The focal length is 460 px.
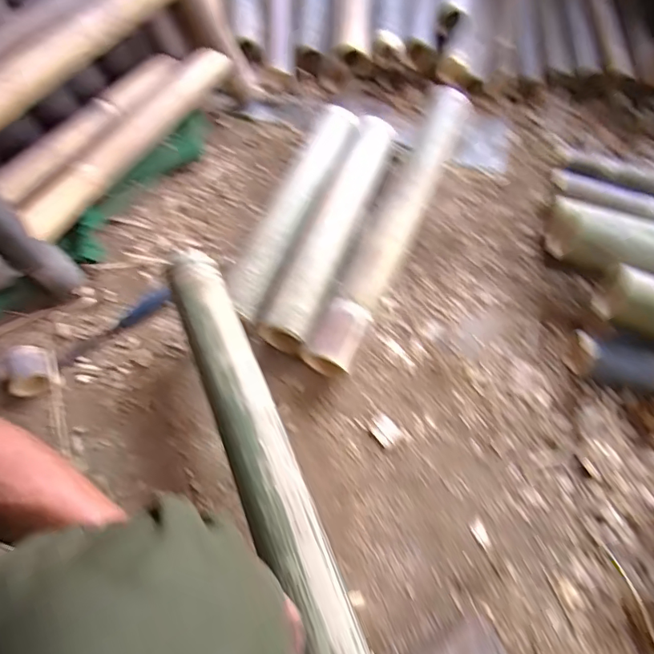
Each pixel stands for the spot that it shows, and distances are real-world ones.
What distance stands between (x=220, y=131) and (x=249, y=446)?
2.331 ft

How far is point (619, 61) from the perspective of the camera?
1105mm

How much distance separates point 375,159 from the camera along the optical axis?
863 mm

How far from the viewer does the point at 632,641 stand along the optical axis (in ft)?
1.787

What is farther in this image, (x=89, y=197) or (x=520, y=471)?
(x=89, y=197)

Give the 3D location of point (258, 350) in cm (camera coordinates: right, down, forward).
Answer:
(-10.8, 3.7, 72.6)

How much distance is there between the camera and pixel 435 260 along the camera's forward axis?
2.695 ft

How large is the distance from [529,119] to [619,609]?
90.1 cm

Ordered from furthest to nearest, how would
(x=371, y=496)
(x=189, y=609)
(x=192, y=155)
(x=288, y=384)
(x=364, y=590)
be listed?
(x=192, y=155) → (x=288, y=384) → (x=371, y=496) → (x=364, y=590) → (x=189, y=609)

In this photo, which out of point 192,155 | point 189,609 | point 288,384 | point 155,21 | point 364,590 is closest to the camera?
point 189,609

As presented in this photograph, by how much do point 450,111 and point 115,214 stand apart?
645 millimetres

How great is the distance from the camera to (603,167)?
877 mm

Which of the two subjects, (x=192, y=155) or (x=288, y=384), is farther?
(x=192, y=155)

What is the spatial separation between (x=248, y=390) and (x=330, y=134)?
548 millimetres

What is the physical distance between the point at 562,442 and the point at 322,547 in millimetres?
402

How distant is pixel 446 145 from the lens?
840mm

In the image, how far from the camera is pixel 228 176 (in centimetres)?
90.7

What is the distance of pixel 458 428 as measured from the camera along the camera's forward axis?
681 mm

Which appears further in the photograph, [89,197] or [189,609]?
[89,197]

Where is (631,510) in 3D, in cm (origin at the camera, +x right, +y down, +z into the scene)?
(40.5, 24.5, 61.4)

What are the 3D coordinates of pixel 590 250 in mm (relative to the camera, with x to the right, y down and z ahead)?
(406, -118, 712)

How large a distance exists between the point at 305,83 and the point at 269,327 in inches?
23.95

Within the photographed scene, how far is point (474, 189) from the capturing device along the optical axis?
0.894 metres
